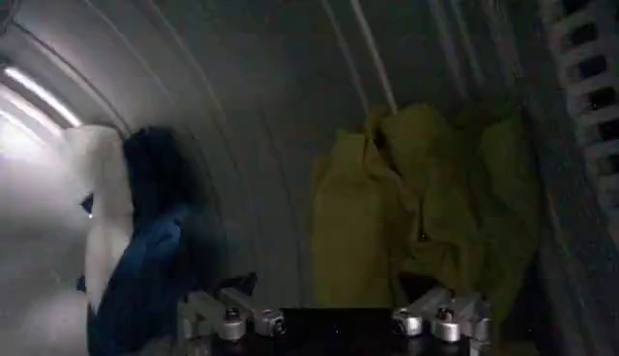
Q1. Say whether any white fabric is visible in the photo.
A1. Yes, there is.

Q2. depth check: pixel column 309, row 97 beyond pixel column 121, row 165?
A2. No

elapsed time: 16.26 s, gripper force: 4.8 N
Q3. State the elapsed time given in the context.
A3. 16.26 s

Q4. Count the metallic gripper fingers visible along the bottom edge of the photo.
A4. Two

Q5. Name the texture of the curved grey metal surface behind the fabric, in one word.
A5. Ridged

